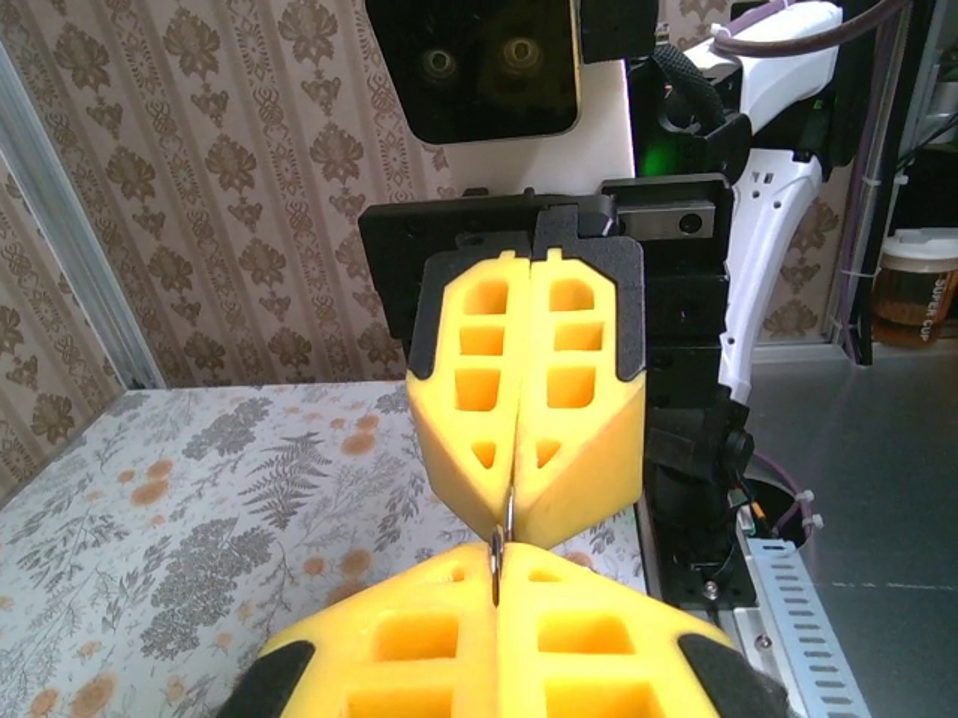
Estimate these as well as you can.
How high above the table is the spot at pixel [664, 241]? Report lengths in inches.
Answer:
It's 14.4 inches up.
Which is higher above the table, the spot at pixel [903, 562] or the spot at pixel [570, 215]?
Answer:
The spot at pixel [570, 215] is higher.
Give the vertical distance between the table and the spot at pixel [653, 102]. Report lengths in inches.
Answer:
It's 15.2 inches up.
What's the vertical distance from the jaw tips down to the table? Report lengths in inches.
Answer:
The drop is 13.7 inches.
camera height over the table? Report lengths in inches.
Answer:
The camera is at 16.8 inches.
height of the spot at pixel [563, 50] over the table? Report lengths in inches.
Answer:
It's 16.4 inches up.
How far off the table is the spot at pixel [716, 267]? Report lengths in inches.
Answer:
It's 14.1 inches up.
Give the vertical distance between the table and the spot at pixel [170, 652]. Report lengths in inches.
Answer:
It's 0.0 inches up.
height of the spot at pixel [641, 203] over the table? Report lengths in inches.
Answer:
It's 14.8 inches up.
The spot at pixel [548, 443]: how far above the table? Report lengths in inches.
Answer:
Its height is 14.0 inches.
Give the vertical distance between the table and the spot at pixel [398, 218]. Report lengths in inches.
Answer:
It's 15.0 inches up.
